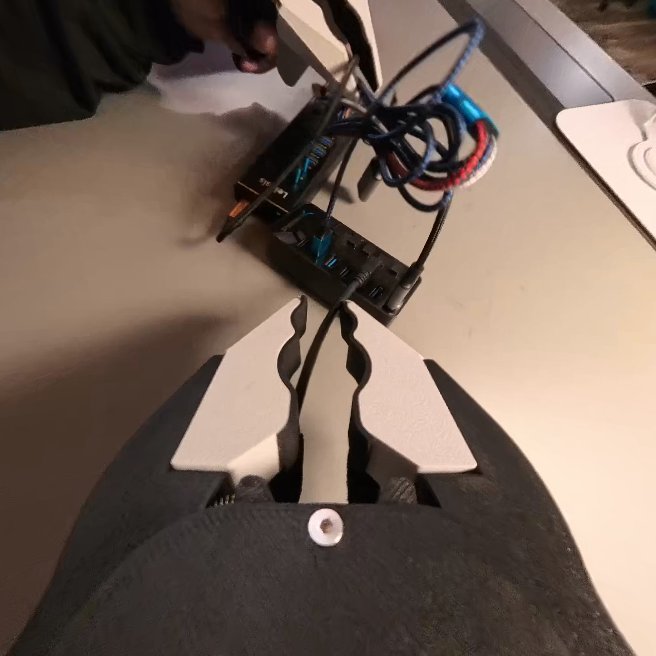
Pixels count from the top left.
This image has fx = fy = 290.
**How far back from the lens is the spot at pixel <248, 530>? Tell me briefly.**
Maybe 50mm.

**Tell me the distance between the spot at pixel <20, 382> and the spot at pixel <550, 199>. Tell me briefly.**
Estimated: 449mm.

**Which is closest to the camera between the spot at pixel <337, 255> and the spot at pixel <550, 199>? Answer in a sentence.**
It looks like the spot at pixel <337, 255> is nearer.

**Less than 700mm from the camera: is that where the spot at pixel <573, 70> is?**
Yes

